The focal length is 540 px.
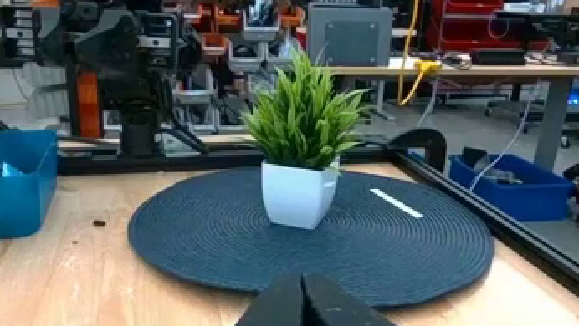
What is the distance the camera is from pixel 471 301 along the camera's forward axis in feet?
1.476

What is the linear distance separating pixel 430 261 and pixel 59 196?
1.407 feet

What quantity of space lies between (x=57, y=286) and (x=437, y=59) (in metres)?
2.591

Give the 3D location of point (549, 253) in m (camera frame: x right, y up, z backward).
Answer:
(0.237, -0.084, -0.510)

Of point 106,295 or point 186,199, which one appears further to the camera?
point 186,199

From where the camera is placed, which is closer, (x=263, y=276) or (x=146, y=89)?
(x=263, y=276)

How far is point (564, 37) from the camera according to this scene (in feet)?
11.319

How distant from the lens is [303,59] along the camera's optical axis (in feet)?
1.793

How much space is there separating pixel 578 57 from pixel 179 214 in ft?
10.230

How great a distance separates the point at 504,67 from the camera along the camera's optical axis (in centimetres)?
272.1

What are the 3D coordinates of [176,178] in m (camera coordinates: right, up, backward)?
(-0.150, -0.020, -0.707)

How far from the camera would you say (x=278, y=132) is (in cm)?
54.4

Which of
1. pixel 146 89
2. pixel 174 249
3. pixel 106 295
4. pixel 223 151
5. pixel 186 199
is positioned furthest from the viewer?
pixel 223 151

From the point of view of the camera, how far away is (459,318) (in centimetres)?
42.7

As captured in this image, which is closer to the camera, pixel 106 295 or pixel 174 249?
pixel 106 295

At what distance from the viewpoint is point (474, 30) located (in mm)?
4894

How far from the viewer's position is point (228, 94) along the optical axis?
2.565 meters

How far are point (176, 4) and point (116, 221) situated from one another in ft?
6.183

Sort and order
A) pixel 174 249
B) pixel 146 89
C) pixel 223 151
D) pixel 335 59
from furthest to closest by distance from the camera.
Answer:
pixel 335 59 > pixel 223 151 > pixel 146 89 > pixel 174 249

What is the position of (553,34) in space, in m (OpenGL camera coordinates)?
(1.596, 0.778, -3.492)

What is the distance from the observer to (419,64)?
262.2 cm

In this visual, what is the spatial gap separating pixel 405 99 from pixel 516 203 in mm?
766

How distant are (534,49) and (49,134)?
141.21 inches
